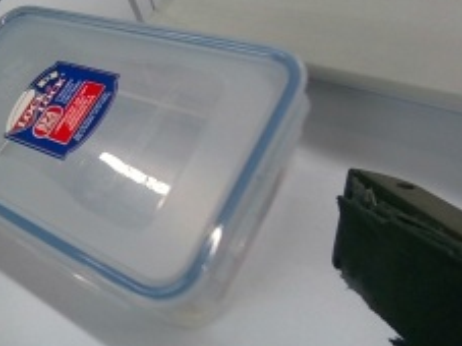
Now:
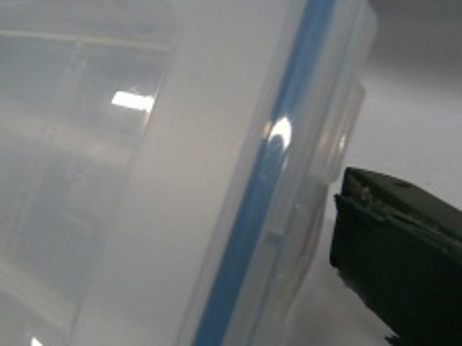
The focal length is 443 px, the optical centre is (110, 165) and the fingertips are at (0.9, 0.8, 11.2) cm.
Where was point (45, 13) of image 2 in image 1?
[152, 71]
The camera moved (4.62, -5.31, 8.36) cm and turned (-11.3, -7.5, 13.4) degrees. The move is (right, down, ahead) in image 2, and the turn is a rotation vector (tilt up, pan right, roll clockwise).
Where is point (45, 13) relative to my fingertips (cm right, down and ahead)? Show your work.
Match in image 1: (152, 71)
Lens distortion: small
With the camera's turn undone = (152, 71) rotated by (11.3, 7.5, -13.4) degrees = (180, -43)
Shift in x = 180 - 45 = 135 px
Pixels from centre = 180 - 110 = 70 px
Depth = (focal length * move right - pixels from centre * move ahead) / shift = (443 * 4.62 - 70 * 8.36) / 135 = (2046.66 - 585.2) / 135 = 1461.46 / 135 = 10.8 cm
Right of the camera = (x - centre x) * depth / focal length = (45 - 110) * 10.8 / 443 = -1.6 cm
Down from the camera = (y - centre y) * depth / focal length = (13 - 165) * 10.8 / 443 = -3.7 cm
From the fingertips = (right, down, depth) - fingertips = (-1.6, -3.7, 10.8) - (0.9, 0.8, 11.2) = (-2.5, -4.5, -0.4) cm
Would the fingertips close on that exact spot? no
